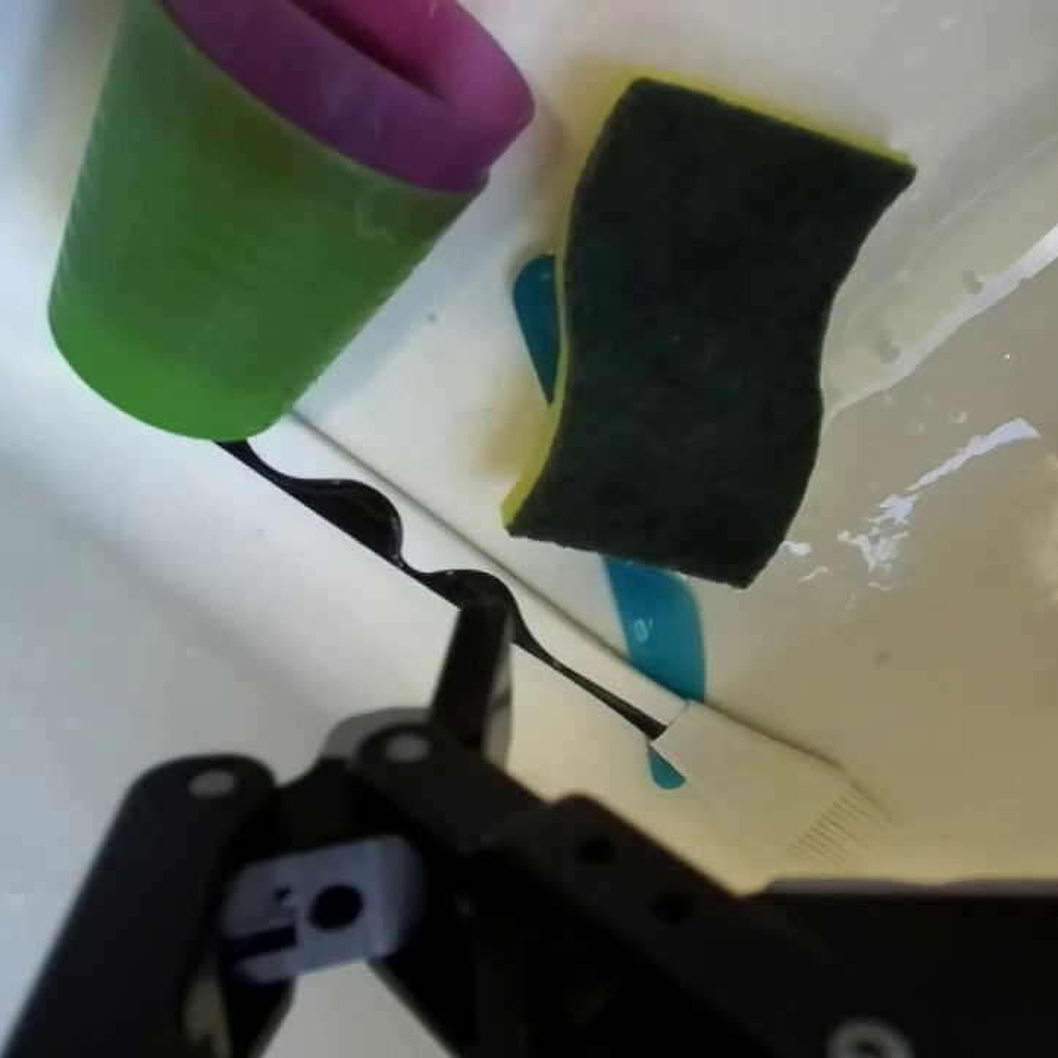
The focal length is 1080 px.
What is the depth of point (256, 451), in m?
0.296
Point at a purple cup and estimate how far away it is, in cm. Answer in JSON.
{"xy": [387, 75], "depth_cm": 18.6}
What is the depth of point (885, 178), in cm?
24.6
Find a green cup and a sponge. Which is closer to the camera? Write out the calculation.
Green cup: pixel (243, 240), depth ≈ 20.7 cm
Sponge: pixel (733, 203), depth ≈ 24.9 cm
Compare the depths: 20.7 < 24.9
Closer: green cup
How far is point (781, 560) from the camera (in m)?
0.312
